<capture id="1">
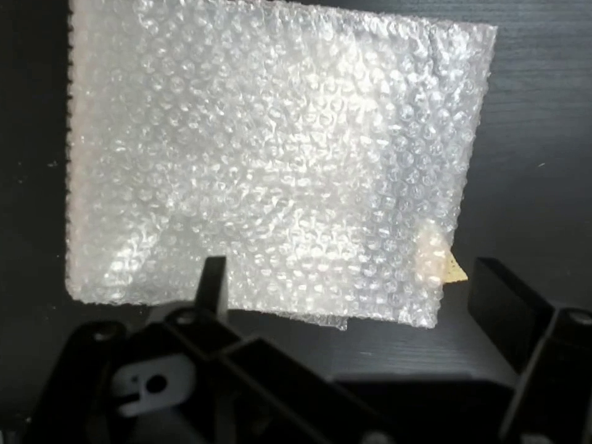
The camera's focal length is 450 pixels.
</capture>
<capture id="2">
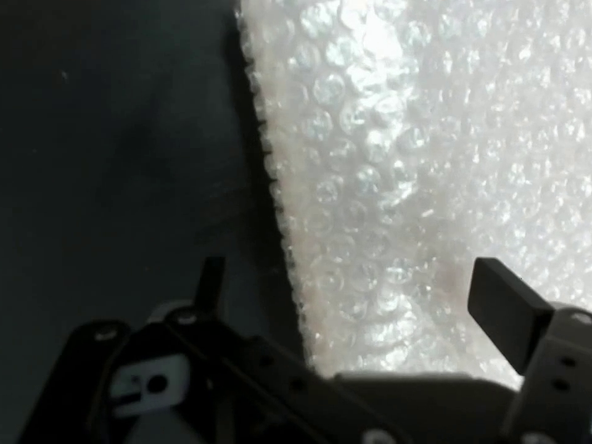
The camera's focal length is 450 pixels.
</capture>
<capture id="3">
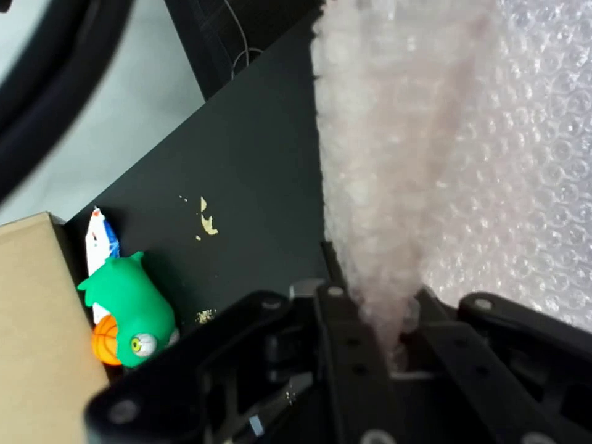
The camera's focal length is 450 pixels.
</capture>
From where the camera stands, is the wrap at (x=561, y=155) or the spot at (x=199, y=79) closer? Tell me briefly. That would be the wrap at (x=561, y=155).
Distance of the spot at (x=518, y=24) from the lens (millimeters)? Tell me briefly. Its depth is about 271 millimeters.
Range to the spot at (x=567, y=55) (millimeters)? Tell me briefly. Depth: 261 millimeters.
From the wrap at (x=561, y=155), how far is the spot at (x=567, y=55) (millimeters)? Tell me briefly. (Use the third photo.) Somewhere around 55 millimeters.
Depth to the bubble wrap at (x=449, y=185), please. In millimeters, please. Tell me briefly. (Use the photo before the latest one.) About 202 millimeters.
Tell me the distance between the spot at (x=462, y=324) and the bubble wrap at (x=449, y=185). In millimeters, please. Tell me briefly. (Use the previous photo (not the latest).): It's about 64 millimeters.
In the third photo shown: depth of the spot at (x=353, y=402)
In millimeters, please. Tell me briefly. Looks like 78 millimeters.
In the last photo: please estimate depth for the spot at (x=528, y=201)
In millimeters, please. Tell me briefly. About 285 millimeters from the camera.
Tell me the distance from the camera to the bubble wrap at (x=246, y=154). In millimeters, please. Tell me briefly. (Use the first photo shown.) 327 millimeters, roughly.
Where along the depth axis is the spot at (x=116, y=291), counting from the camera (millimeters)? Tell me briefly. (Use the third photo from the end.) I'd say 361 millimeters.
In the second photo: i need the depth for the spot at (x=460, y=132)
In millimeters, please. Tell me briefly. Somewhere near 198 millimeters.
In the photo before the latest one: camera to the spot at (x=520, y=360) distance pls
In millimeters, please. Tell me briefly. 135 millimeters or so.
